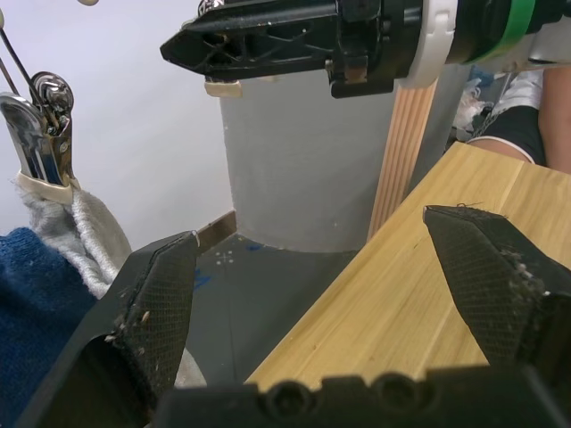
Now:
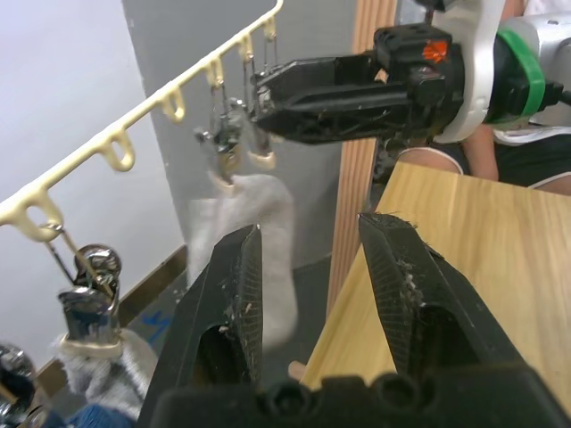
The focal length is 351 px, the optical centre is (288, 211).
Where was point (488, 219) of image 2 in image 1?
[549, 212]
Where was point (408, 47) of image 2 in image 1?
out of view
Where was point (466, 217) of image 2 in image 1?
[522, 205]
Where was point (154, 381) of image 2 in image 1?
on the gripper
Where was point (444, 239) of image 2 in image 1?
hidden
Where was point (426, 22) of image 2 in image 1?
out of view
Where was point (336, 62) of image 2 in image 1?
out of view
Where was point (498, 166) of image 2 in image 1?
out of view
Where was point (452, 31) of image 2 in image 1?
out of view
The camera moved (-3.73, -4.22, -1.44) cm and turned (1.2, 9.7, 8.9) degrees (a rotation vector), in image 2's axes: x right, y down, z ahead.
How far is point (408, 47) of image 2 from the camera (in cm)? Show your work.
Match in image 1: out of view, so can't triangulate
Estimated depth ≈ 16.5 cm
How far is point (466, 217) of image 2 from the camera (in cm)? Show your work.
Match in image 1: (522, 205)
Lens distortion: small
Without the rotation = (522, 205) rotated by (-1.2, -9.7, -8.9) degrees = (441, 184)
Parallax in y = 184 − 217 = -33 px
Pixels from centre = 184 − 211 = -27 px
Depth = (focal length × move down − pixels from centre × move ahead) ÷ parallax = (351 × (-4.22) − (-27) × (-1.44)) ÷ (-33) = (-1481.22 − 38.88) ÷ (-33) = -1520.1 ÷ (-33) = 46.1 cm
